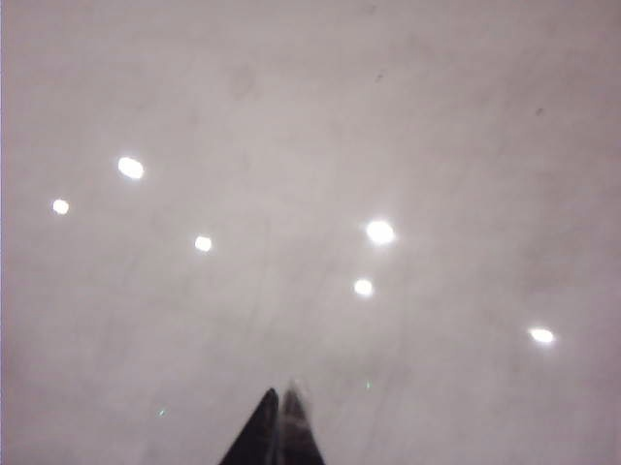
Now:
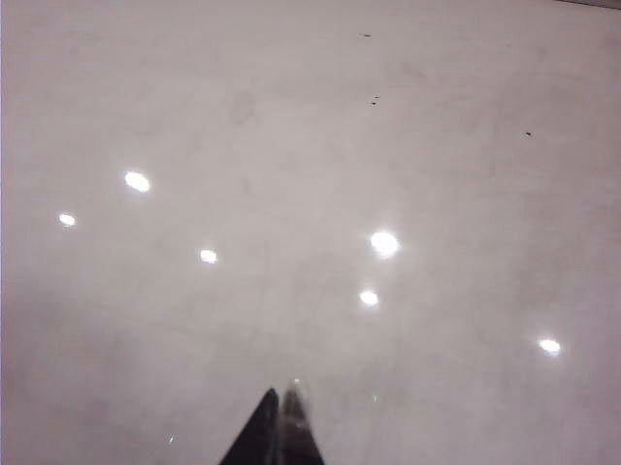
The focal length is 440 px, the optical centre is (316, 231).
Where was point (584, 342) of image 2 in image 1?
[590, 330]
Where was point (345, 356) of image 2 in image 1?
[345, 342]
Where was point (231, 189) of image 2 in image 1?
[229, 169]
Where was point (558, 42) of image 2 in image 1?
[571, 18]
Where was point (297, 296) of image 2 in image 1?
[296, 280]
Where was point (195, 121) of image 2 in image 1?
[192, 98]
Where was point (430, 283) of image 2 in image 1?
[433, 268]
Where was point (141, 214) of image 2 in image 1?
[136, 194]
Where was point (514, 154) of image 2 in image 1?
[523, 135]
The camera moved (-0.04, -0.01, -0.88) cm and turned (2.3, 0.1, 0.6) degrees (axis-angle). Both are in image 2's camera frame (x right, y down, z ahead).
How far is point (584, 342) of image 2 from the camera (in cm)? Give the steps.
Match in image 1: (590, 330)
Lens distortion: small
Without the rotation = (590, 330) rotated by (-2.3, -0.1, -0.6) degrees = (593, 346)
Shift in x = 593 - 584 = 9 px, too small to triangulate
Depth ≈ 27.5 cm
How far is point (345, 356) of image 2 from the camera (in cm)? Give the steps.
Match in image 1: (345, 342)
Lens distortion: small
Without the rotation = (345, 342) rotated by (-2.3, -0.1, -0.6) degrees = (346, 361)
Shift in y = 361 - 356 = 5 px, too small to triangulate
Depth ≈ 27.7 cm
